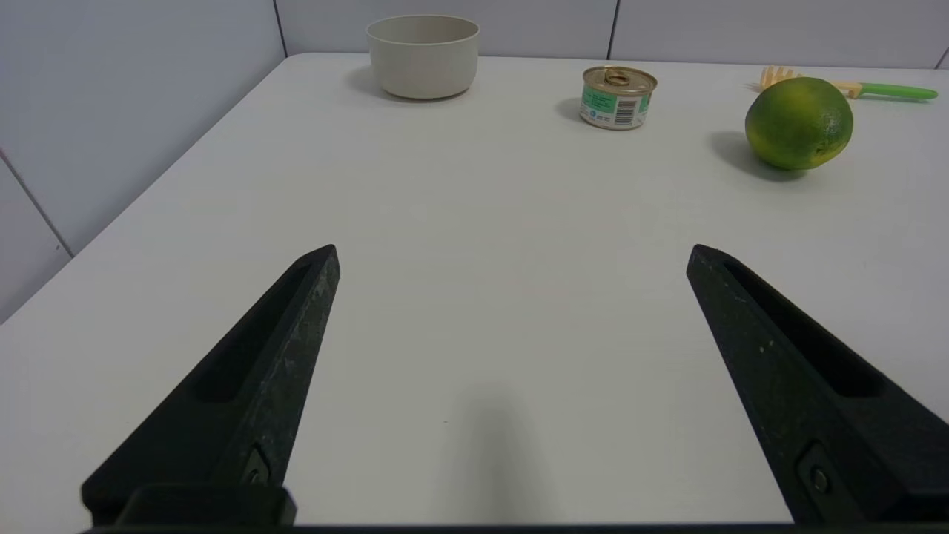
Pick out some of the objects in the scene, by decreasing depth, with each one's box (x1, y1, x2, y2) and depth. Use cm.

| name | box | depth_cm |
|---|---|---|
| green handled brush | [760, 66, 938, 99] | 51.5 |
| white bowl | [366, 15, 480, 99] | 43.9 |
| small tin can | [580, 65, 658, 130] | 41.3 |
| green lime | [745, 77, 853, 170] | 34.0 |

